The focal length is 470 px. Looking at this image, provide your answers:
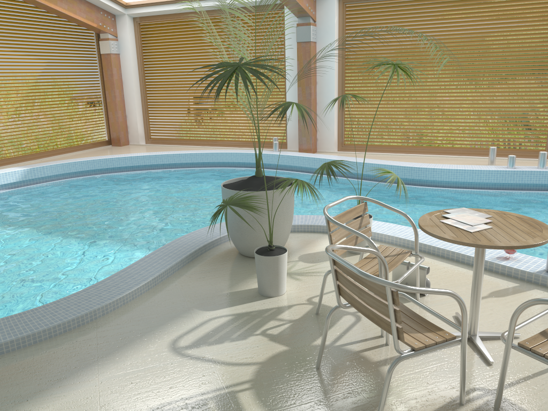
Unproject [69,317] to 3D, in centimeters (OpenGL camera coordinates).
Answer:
(-134, -73, -311)

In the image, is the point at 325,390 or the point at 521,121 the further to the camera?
the point at 521,121

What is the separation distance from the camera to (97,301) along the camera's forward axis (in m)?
3.33

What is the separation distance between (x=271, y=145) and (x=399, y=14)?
146 inches

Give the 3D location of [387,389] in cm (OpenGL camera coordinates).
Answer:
(50, -82, -210)

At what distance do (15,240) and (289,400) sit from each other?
4.67 meters

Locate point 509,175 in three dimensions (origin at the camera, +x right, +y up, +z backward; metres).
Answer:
(3.61, 0.46, -7.28)

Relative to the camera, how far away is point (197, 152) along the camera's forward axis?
9928 mm

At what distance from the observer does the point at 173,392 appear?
2460mm

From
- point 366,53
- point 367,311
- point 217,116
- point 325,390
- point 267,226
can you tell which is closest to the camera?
point 367,311

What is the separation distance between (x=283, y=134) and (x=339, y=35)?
7.82m

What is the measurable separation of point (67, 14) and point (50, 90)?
6.20 m

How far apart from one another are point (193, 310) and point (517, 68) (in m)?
7.87

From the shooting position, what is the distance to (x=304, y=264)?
4.08 m

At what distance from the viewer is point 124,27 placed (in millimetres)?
11144

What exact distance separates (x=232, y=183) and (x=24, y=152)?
13.6 metres

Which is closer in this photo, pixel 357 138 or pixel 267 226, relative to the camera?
pixel 267 226

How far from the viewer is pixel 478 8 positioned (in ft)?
28.0

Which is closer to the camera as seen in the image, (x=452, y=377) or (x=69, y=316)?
(x=452, y=377)

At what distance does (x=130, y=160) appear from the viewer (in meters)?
9.71

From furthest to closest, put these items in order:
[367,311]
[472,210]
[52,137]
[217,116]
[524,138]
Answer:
1. [52,137]
2. [217,116]
3. [524,138]
4. [472,210]
5. [367,311]

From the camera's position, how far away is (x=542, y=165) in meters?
7.23

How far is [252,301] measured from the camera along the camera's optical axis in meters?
3.44
